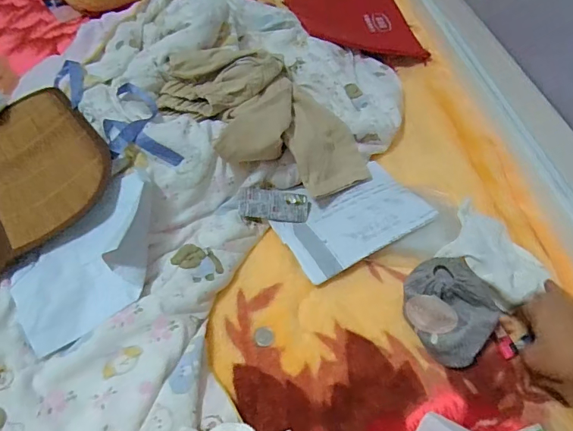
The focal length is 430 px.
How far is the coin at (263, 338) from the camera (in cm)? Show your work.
Endpoints: (253, 337), (274, 337)
True size: about 2.4 cm
Size in the image = 274 - 253 = 21 px
Distance from the camera = focal length * true size / size in the image = 430 * 2.4 / 21 = 49.1 cm
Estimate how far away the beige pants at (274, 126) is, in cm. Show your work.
Endpoints: (175, 54), (345, 189)
True size: about 32.4 cm
Size in the image = sqrt((345 - 175)^2 + (189 - 54)^2) = 217 px
Distance from the camera = focal length * true size / size in the image = 430 * 32.4 / 217 = 64.2 cm
